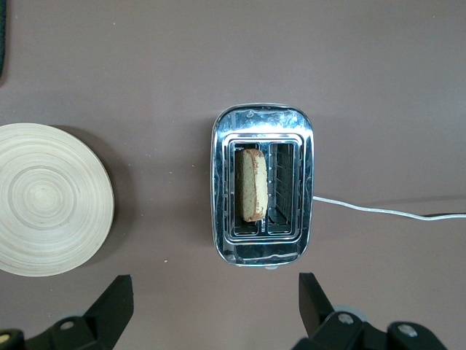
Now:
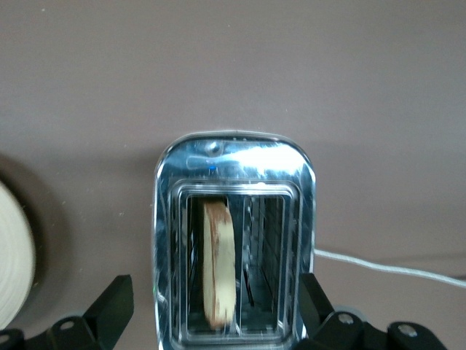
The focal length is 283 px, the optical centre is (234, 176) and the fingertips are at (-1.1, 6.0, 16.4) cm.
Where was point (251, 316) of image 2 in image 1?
[273, 226]
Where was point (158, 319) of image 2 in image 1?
[215, 225]
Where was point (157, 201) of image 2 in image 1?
[215, 147]
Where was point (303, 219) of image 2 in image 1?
[306, 158]
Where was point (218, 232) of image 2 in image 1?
[257, 161]
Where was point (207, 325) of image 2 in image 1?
[246, 230]
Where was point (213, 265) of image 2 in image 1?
[254, 181]
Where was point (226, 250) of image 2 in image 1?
[262, 171]
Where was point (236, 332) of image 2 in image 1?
[265, 232]
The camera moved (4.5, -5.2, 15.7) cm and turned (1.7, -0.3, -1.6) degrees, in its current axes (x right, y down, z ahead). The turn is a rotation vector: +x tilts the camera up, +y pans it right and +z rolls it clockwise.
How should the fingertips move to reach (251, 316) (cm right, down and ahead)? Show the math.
Match in image 1: (273, 226)
Lens distortion: small
Without the rotation = (273, 226) rotated by (-1.7, 0.3, 1.6) degrees = (273, 236)
Disparity in y = 236 - 316 = -80 px
Pixels from centre = 236 - 176 = 60 px
Depth = (focal length · move down - pixels from centre · move ahead) / disparity = (283 · (-5.2) - 60 · 15.7) / (-80) = (-1471.6 - 942) / (-80) = -2413.6 / (-80) = 30.2 cm
Right of the camera ≈ 1.8 cm
Down from the camera ≈ 15.2 cm
Offset = (right, down, depth) - fingertips = (1.8, 15.2, 30.2) - (-1.1, 6.0, 16.4) = (2.9, 9.2, 13.8) cm
Between the fingers? no
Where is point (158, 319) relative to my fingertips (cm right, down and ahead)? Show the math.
Match in image 1: (215, 225)
Lens distortion: small
Without the rotation = (215, 225) rotated by (-1.7, 0.3, 1.6) degrees = (215, 233)
Disparity in y = 233 - 319 = -86 px
Pixels from centre = 233 - 176 = 57 px
Depth = (focal length · move down - pixels from centre · move ahead) / disparity = (283 · (-5.2) - 57 · 15.7) / (-86) = (-1471.6 - 894.9) / (-86) = -2366.5 / (-86) = 27.5 cm
Right of the camera ≈ -7.5 cm
Down from the camera ≈ 14.1 cm
Offset = (right, down, depth) - fingertips = (-7.5, 14.1, 27.5) - (-1.1, 6.0, 16.4) = (-6.4, 8.1, 11.1) cm
Between the fingers? no
